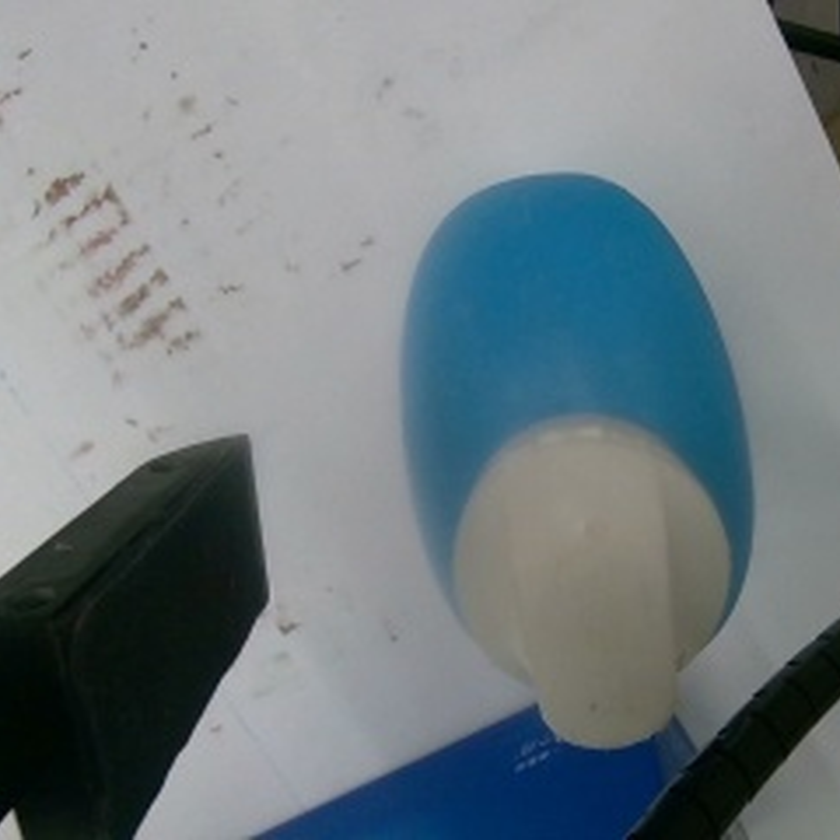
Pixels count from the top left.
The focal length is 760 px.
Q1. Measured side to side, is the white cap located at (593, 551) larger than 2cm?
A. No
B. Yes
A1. B

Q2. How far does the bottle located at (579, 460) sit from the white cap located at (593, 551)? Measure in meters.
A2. 0.012m

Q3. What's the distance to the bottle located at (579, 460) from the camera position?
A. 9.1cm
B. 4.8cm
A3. A

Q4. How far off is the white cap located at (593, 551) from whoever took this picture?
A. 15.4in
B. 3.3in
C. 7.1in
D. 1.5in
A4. B

